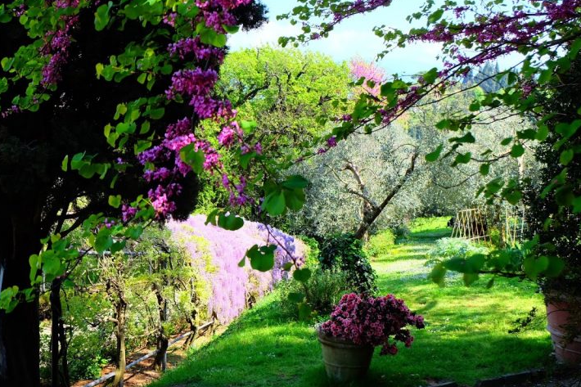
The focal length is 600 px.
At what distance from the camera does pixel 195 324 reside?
9816 millimetres

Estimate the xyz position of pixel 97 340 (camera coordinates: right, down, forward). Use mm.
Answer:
(-2629, 2011, 7995)

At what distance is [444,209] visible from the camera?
1870cm

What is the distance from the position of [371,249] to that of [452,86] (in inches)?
460

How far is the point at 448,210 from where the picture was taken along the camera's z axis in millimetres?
18712

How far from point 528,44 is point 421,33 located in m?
1.87

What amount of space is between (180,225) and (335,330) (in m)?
4.40

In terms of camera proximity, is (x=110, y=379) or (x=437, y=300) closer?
(x=110, y=379)

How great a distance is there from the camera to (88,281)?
23.0 ft

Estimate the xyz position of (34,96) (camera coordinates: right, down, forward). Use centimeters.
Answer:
(-143, -54, 328)

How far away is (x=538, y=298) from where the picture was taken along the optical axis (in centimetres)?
951

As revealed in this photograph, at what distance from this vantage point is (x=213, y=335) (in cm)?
1036

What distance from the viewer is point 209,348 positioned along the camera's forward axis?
327 inches

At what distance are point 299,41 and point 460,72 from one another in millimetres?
2415

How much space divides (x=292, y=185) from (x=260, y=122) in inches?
608

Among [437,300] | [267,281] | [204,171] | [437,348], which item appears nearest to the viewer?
[204,171]

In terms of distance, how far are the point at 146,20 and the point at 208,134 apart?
9.86 metres

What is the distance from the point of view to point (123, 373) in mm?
7585

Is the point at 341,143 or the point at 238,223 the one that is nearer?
the point at 238,223

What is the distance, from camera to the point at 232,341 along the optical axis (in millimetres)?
8149

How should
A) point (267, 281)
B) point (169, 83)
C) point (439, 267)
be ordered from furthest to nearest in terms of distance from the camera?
point (267, 281), point (169, 83), point (439, 267)

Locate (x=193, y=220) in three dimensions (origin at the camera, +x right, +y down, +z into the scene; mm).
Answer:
(-1689, 470, 10367)

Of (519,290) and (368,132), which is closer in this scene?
(368,132)
